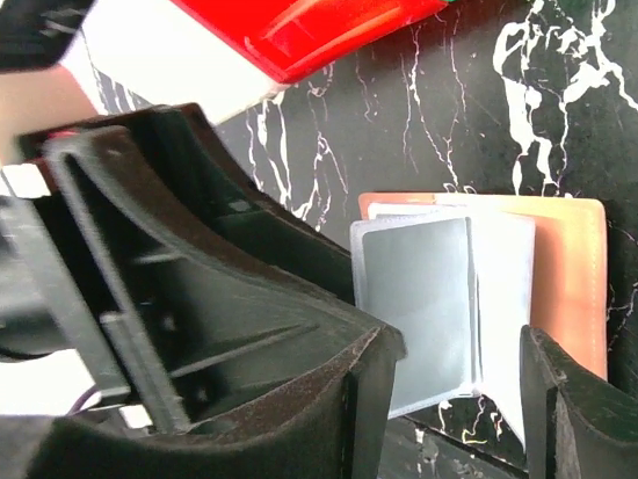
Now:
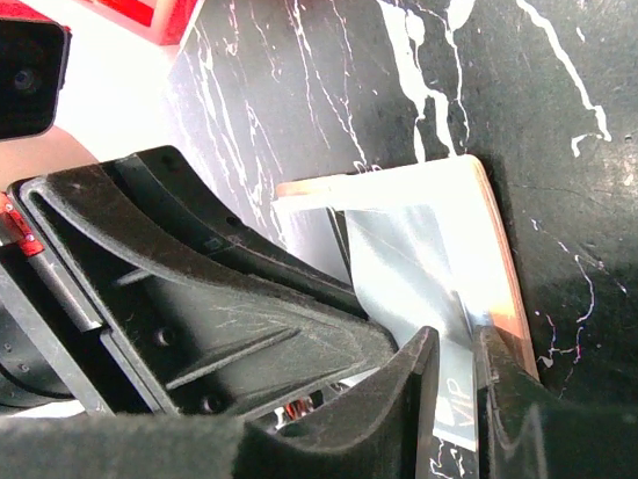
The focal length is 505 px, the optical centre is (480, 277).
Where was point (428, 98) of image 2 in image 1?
[534, 142]
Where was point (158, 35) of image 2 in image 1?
[285, 75]
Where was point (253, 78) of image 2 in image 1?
[337, 116]
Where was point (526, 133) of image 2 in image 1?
[612, 167]
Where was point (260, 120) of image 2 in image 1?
[333, 148]
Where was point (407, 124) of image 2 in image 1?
[509, 158]
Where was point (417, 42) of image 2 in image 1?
[532, 106]
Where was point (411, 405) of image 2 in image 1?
on the gripper
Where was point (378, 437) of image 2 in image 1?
on the gripper
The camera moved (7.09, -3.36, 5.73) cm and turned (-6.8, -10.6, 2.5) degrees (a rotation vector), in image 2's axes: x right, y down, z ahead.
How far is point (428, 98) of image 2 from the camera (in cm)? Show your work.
In image 1: (534, 142)
Lens distortion: small
Without the rotation = (534, 142) rotated by (6.8, 10.6, -2.5) degrees = (628, 64)
Shift in x = 628 − 428 = 200 px
Pixels from centre = 628 − 480 = 148 px
Depth = (focal length × move right − pixels from centre × move ahead) / shift = (505 × 7.09 − 148 × 5.73) / 200 = (3580.45 − 848.04) / 200 = 2732.41 / 200 = 13.7 cm
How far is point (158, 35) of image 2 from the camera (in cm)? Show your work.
In image 1: (285, 75)
Lens distortion: small
Without the rotation = (285, 75) rotated by (6.8, 10.6, -2.5) degrees = (369, 22)
Shift in x = 369 − 158 = 211 px
Pixels from centre = 369 − 480 = -111 px
Depth = (focal length × move right − pixels from centre × move ahead) / shift = (505 × 7.09 − (-111) × 5.73) / 211 = (3580.45 − (-636.03)) / 211 = 4216.48 / 211 = 20.0 cm
